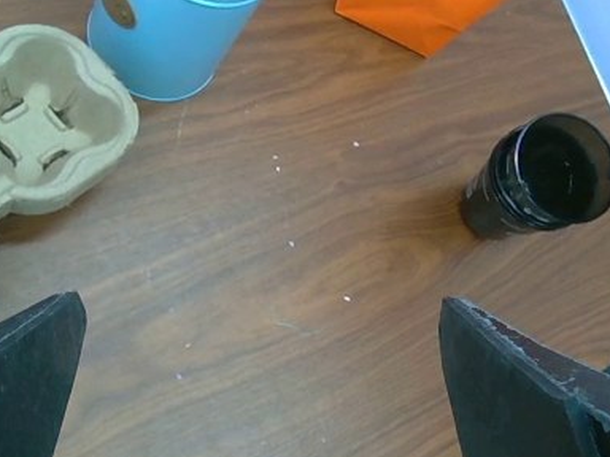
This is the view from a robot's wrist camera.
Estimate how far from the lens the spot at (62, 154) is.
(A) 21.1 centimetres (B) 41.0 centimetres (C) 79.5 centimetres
B

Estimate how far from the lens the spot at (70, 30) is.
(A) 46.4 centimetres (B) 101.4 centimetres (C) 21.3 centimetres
A

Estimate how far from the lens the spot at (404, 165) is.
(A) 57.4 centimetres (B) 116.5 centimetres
A

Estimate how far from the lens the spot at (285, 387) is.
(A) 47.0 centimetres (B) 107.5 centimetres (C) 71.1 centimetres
A

